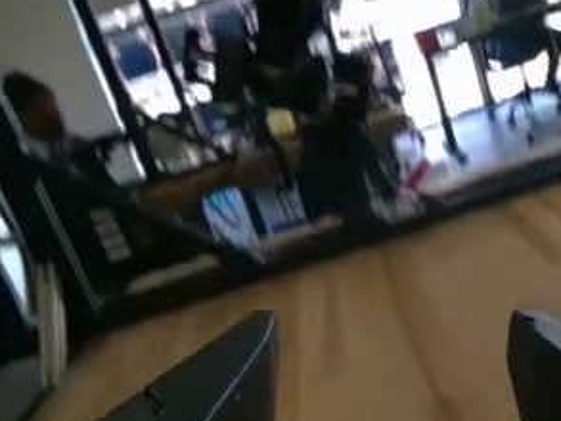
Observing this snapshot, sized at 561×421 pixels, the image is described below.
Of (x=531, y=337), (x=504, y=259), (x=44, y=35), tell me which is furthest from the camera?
(x=44, y=35)

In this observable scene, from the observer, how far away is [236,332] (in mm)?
97

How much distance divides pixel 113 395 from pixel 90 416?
0.03 metres

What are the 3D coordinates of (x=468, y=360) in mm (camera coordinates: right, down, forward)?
(135, 108, 433)

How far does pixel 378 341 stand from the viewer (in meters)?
0.51

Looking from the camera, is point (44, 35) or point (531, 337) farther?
point (44, 35)

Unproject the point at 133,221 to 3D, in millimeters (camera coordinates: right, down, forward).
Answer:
(-182, 14, 803)

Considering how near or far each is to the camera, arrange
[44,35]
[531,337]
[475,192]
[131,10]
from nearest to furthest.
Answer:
[531,337] → [475,192] → [131,10] → [44,35]

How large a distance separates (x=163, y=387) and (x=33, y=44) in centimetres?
405.7

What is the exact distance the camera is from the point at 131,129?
2301 mm

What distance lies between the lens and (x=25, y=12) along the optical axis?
12.294 ft

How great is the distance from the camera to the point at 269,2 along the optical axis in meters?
0.60

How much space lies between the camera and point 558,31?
3.78 metres

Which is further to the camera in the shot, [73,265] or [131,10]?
[131,10]

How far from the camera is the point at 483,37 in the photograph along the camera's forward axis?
3.85m

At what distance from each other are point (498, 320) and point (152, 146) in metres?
1.86

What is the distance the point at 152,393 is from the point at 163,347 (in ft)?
2.12

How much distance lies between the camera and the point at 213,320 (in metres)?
0.72

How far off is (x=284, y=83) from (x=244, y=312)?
0.877 feet

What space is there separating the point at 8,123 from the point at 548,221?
0.63 m

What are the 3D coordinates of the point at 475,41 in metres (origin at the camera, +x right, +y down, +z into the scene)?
(1.233, -1.067, 3.865)

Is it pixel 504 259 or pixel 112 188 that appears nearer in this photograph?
pixel 504 259

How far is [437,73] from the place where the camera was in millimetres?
3921
